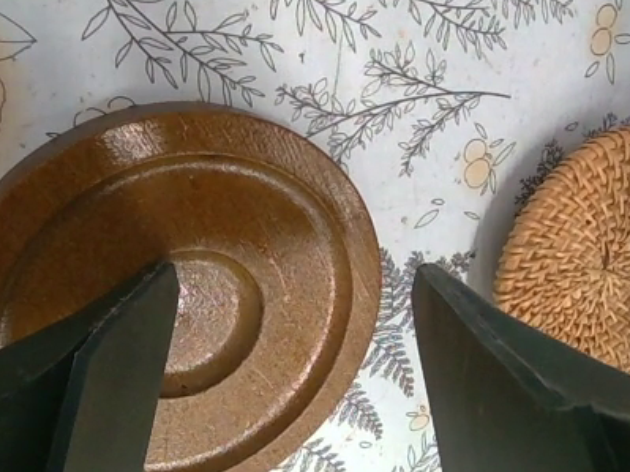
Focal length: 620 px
Need depth of pixel (349,442) from the camera. Use meters. Roughly is fine. Just the number.
Answer: 0.21
How far is it from pixel (300,70) over to pixel (332,187) (meters)? Roughly is fine. Just the number.
Answer: 0.03
i need the depth for pixel (332,187)
Use meters. Roughly is fine. Just the number.
Answer: 0.16
Which has the larger distance to the camera, pixel (523,253) or pixel (251,368)?
Answer: pixel (523,253)
camera to pixel (332,180) distance pls
Use meters. Roughly is fine. Just the number.
Answer: 0.15
depth from camera for pixel (300,70)
Use meters. Roughly is fine. Just the number.
Answer: 0.15
How far is it from pixel (349,442) over to pixel (523,253) (meters)? Roughly is fine. Just the number.
Answer: 0.08
